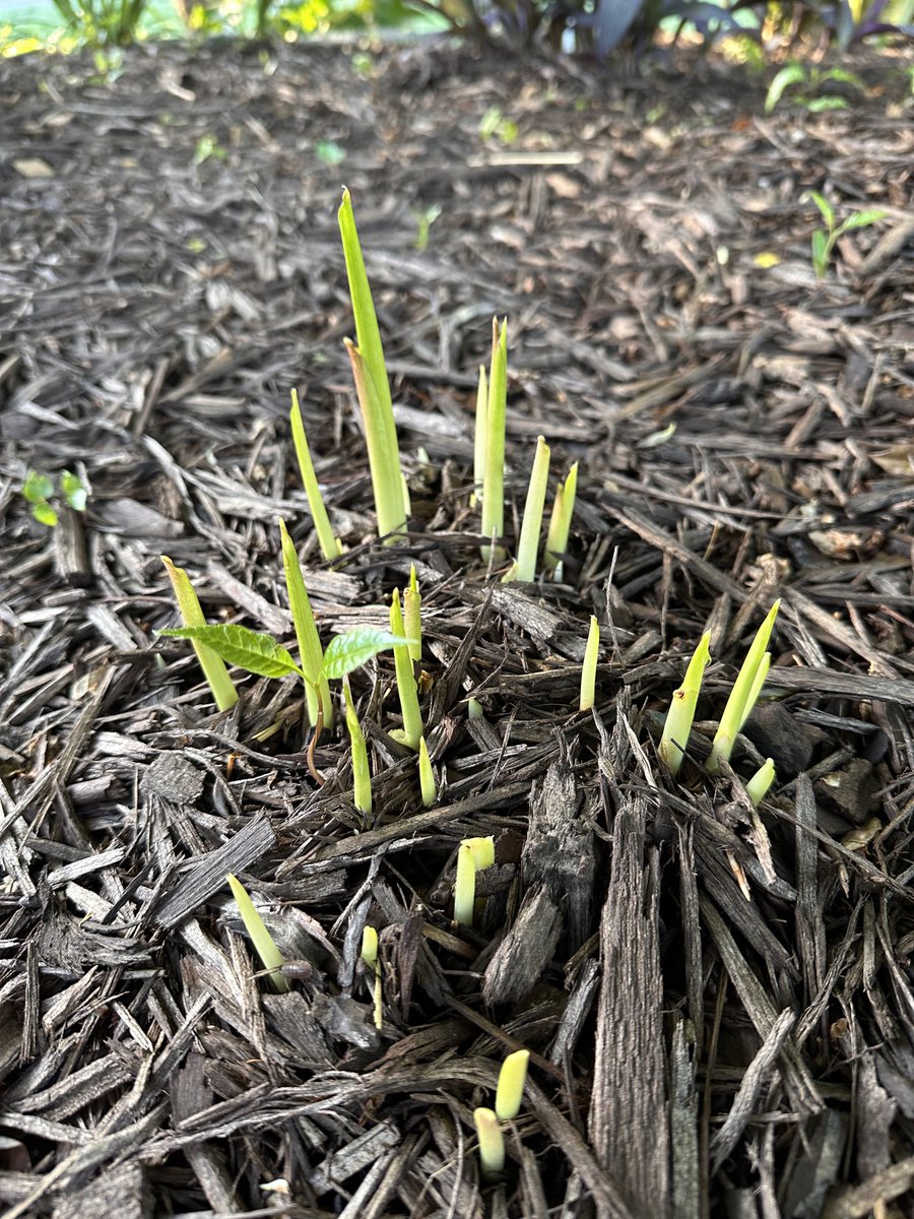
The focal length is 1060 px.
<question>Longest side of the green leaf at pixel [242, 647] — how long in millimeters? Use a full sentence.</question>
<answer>Judging from the image, the green leaf at pixel [242, 647] is about 51 millimeters long.</answer>
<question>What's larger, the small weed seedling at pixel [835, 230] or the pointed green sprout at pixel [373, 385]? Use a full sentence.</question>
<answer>Looking at the small weed seedling at pixel [835, 230] and the pointed green sprout at pixel [373, 385], the one that is larger in reality is the pointed green sprout.</answer>
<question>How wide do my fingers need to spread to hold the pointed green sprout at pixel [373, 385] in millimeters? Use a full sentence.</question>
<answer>The pointed green sprout at pixel [373, 385] has a width of 12 millimeters.</answer>
